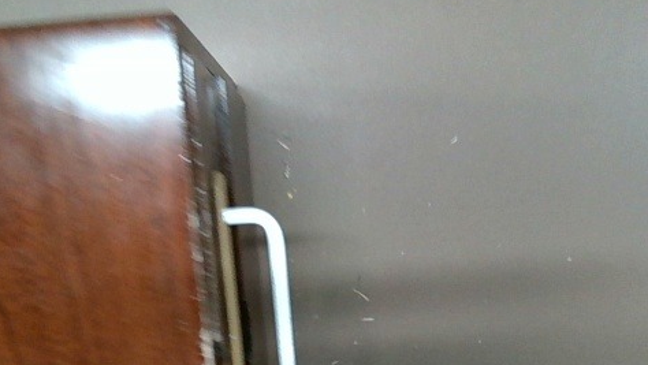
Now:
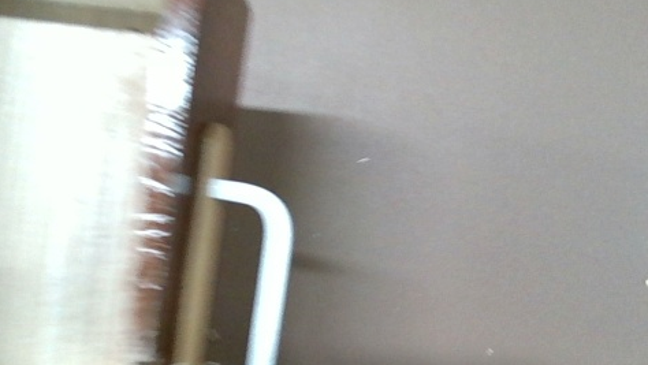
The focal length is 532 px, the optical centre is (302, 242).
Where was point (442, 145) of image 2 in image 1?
[511, 115]
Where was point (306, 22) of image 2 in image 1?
[390, 38]
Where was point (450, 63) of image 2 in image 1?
[506, 51]
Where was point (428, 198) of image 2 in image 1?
[508, 157]
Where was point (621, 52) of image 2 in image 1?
[628, 19]
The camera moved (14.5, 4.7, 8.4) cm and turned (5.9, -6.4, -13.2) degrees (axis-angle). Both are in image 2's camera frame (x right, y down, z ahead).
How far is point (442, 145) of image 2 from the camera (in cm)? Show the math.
Match in image 1: (511, 115)
Lens distortion: small
Corrected for the turn = (511, 115) rotated by (-5.9, 6.4, 13.2) degrees = (598, 226)
Disparity in x = 598 - 442 = 156 px
Pixels from centre = 598 - 302 = 296 px
Depth = (focal length * move right - pixels from centre * move ahead) / disparity = (532 * 14.5 - 296 * 8.4) / 156 = (7714 - 2486.4) / 156 = 5227.6 / 156 = 33.5 cm
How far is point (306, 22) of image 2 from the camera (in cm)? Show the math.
Match in image 1: (390, 38)
Lens distortion: small
Corrected for the turn = (390, 38) rotated by (-5.9, 6.4, 13.2) degrees = (487, 125)
Disparity in x = 487 - 306 = 181 px
Pixels from centre = 487 - 302 = 185 px
Depth = (focal length * move right - pixels from centre * move ahead) / disparity = (532 * 14.5 - 185 * 8.4) / 181 = (7714 - 1554) / 181 = 6160 / 181 = 34.0 cm
